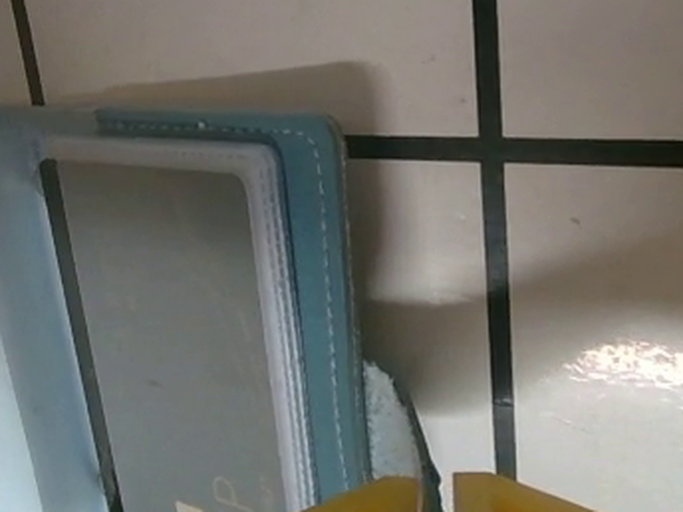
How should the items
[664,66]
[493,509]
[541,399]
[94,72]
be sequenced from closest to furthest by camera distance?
[493,509] → [664,66] → [541,399] → [94,72]

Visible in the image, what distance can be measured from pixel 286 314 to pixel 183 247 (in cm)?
2.4

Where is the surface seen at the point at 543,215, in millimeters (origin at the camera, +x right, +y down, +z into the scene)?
(31, -6, 118)

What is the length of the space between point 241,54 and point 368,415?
6.9cm

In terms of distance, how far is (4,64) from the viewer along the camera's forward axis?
170mm

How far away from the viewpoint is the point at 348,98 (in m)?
0.130

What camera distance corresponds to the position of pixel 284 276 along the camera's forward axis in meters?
0.135

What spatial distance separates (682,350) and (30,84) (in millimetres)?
137

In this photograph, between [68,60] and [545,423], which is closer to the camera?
[545,423]

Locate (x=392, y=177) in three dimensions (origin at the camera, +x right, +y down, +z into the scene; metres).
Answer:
(0.009, -0.013, 0.130)

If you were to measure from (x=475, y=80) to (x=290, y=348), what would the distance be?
2.22 inches

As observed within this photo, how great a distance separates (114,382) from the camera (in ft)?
0.557

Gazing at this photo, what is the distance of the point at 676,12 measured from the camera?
99mm

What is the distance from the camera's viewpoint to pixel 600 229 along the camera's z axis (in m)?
0.114

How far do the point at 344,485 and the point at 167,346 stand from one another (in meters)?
0.044

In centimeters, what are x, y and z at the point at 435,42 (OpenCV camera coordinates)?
(1.4, -3.3, 11.8)

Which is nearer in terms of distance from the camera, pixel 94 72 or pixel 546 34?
pixel 546 34

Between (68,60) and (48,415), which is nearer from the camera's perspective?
(68,60)

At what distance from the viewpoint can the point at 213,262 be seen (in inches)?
5.63

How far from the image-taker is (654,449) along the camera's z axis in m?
0.121

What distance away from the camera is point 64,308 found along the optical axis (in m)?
0.173

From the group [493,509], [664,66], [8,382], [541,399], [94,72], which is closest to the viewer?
[493,509]
